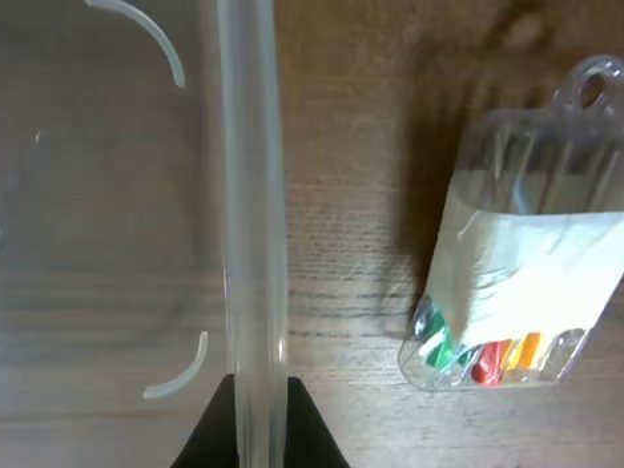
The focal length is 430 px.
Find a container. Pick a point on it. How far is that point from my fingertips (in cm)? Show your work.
Where the fingertips would meet: at (258, 396), depth ≈ 9.5 cm
Container: at (570, 166), depth ≈ 16.1 cm
Forward = object depth − fingertip depth = 16.1 − 9.5 = 6.6 cm
Right of the fingertips ≈ 11.7 cm
Down from the fingertips ≈ -6.2 cm
Distance = √(forward² + right² + down²) = √(6.6² + 11.7² + (-6.2)²) = 14.8 cm
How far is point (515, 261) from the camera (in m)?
0.136
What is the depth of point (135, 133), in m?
0.153
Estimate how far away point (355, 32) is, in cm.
14.4
